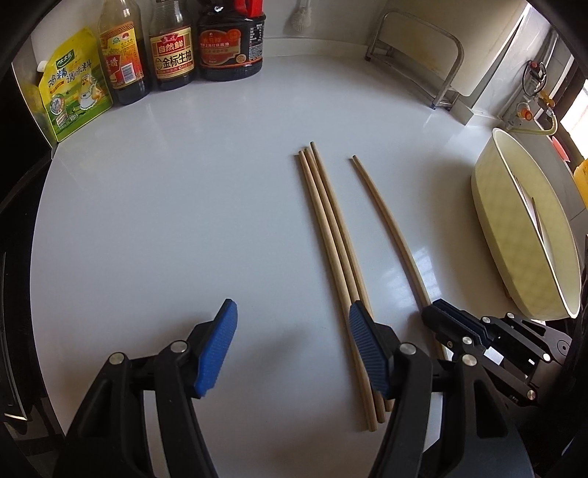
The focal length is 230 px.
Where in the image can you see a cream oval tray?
(521, 235)

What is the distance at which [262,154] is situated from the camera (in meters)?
0.20

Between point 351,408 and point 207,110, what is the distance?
319 millimetres

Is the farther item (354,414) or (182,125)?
(182,125)

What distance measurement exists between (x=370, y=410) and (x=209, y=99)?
1.169 ft

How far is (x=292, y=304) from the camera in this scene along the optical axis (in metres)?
0.14

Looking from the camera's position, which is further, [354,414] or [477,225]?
[477,225]

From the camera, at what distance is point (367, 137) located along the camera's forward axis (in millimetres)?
229

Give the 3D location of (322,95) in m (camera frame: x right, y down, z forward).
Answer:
(0.039, -0.208, 0.258)

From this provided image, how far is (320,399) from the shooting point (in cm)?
12.1

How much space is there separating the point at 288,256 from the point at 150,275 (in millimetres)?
102

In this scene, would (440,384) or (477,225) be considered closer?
(440,384)

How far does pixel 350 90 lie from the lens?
0.915 feet

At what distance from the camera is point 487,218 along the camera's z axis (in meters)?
0.18

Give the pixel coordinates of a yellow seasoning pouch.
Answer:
[74,85]

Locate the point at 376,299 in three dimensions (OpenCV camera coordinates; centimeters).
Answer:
(6.0, 3.9, 15.3)

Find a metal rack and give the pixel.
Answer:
(419, 59)

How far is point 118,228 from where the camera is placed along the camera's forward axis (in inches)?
5.84

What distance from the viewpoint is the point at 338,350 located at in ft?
0.45

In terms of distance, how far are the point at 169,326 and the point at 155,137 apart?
19.9 centimetres
